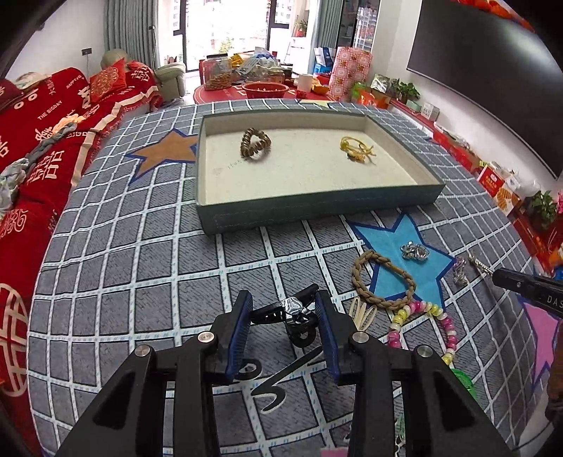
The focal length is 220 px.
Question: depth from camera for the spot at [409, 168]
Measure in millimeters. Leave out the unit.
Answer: 277

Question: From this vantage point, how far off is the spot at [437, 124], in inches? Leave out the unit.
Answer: 55.4

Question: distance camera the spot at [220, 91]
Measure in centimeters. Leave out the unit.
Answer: 87.3

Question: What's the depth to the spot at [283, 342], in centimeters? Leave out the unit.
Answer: 13.3

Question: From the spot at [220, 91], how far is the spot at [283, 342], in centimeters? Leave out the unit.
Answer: 114.8

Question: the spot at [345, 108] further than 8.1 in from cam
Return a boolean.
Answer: True

